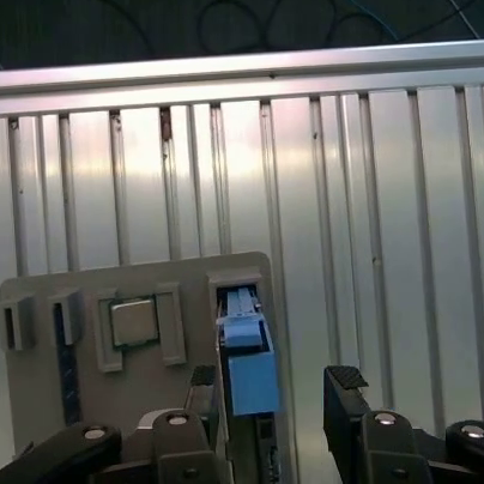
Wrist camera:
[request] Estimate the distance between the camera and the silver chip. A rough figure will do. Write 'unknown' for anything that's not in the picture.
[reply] From where the picture was taken, the silver chip is about 14 inches away.
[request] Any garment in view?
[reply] no
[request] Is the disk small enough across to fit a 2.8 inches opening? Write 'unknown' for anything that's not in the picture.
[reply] unknown
